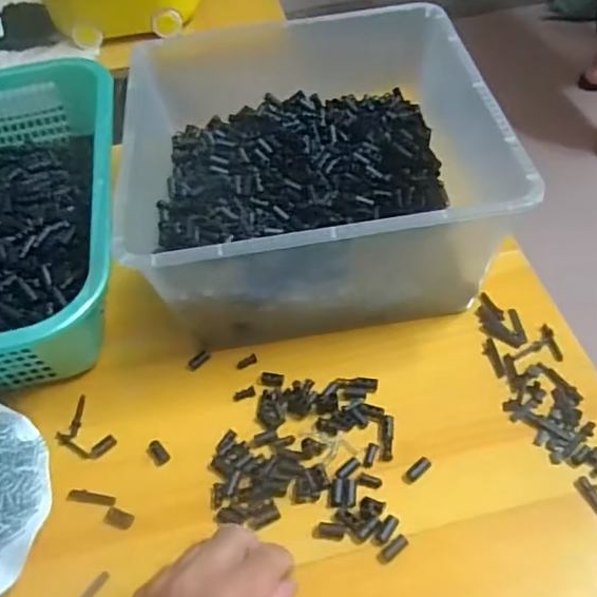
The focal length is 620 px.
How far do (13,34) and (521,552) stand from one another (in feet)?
3.034

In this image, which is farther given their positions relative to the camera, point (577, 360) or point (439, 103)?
point (439, 103)

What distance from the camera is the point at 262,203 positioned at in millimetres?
583

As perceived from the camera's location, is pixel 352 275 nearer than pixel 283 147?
Yes

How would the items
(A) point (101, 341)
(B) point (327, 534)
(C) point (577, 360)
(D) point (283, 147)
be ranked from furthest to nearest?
1. (D) point (283, 147)
2. (A) point (101, 341)
3. (C) point (577, 360)
4. (B) point (327, 534)

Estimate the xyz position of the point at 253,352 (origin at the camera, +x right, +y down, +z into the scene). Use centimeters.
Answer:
(-3.8, 4.6, 53.2)

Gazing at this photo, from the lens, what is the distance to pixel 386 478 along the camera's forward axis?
0.449 metres

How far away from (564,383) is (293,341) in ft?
0.722

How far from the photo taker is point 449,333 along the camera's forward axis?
52.6cm

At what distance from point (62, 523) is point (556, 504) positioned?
347mm

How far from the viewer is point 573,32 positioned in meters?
1.677

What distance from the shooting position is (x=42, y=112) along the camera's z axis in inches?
27.89

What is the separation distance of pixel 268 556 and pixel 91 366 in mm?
249

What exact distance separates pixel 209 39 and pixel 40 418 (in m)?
0.388

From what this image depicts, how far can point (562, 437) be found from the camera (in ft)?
1.499

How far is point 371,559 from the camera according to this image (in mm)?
416

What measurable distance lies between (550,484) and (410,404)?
4.45 inches

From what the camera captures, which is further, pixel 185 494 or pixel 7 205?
pixel 7 205

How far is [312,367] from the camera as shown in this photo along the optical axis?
0.512m

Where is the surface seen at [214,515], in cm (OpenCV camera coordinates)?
(-5.9, 15.4, 44.4)

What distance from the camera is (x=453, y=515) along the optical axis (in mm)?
428

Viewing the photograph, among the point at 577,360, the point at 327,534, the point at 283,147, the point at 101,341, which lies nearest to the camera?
the point at 327,534

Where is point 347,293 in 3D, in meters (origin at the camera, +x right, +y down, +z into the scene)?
(0.041, -0.004, 0.517)
